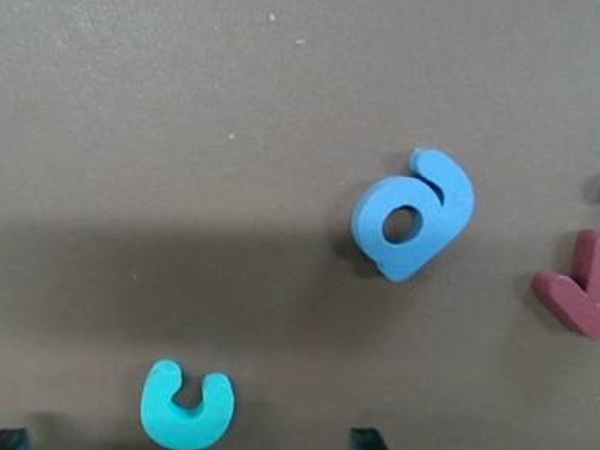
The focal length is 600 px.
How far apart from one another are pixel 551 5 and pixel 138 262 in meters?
0.130

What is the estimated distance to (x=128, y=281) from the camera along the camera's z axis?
156mm

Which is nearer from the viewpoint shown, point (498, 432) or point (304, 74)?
point (304, 74)

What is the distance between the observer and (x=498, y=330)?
178mm

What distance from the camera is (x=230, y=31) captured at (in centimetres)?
15.2

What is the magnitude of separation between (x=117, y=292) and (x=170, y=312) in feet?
0.050

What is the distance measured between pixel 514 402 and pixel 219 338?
8.8 cm

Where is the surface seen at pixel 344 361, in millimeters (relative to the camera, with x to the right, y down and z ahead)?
(12, 38, 171)

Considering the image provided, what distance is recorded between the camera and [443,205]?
161mm

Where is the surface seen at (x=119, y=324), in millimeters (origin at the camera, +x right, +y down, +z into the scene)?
(-49, 27, 157)

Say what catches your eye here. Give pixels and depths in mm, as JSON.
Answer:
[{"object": "blue rounded letter", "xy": [414, 214], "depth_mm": 163}]

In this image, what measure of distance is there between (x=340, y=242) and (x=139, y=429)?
76 mm

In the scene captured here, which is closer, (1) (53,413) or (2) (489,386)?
(1) (53,413)

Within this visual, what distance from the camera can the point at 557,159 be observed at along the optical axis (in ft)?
0.569

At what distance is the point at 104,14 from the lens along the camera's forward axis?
5.74 inches

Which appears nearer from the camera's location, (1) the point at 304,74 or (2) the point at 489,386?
(1) the point at 304,74

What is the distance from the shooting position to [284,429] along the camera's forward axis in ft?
0.558

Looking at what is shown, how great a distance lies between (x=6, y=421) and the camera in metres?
0.155
